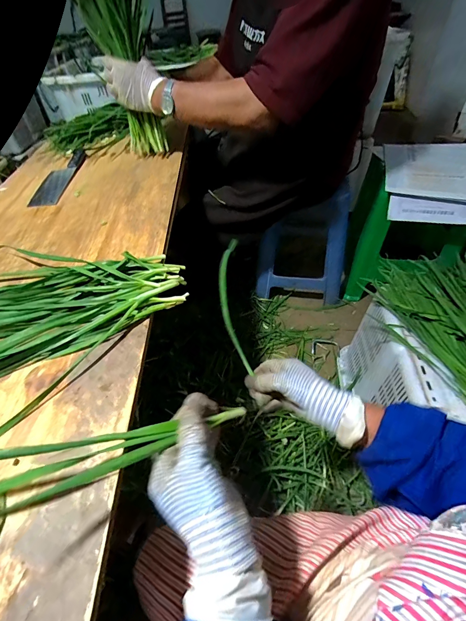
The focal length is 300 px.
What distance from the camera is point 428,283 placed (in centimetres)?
71.8

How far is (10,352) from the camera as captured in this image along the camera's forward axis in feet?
1.28

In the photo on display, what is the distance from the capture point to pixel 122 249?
53.9 centimetres

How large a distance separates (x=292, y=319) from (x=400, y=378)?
0.57 m

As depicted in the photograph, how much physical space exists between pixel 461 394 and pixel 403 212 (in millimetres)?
571

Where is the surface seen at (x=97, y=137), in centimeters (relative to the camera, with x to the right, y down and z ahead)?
(-42.7, -54.7, 95.6)

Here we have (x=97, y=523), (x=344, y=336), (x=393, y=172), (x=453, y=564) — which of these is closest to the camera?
(x=453, y=564)

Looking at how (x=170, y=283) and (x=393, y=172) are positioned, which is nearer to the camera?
(x=170, y=283)

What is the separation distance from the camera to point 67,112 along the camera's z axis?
1.19 meters

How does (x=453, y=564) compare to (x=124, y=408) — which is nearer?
(x=453, y=564)

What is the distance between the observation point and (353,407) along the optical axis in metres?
0.38

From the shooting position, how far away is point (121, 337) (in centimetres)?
40.6

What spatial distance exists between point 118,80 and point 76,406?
0.71m

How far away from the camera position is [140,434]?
0.28m

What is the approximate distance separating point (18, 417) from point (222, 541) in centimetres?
25.8

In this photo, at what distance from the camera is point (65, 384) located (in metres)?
0.36

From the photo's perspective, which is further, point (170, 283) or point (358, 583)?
point (170, 283)

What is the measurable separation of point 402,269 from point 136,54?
0.81 meters

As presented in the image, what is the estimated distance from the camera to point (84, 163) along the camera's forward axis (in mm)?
820

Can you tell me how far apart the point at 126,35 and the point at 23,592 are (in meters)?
0.91

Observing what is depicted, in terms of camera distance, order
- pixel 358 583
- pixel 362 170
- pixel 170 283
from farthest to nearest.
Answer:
pixel 362 170
pixel 170 283
pixel 358 583

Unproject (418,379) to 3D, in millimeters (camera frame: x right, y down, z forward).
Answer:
(360, 135, 588)

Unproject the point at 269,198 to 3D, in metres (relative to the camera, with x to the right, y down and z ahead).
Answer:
(0.103, -0.314, 0.844)
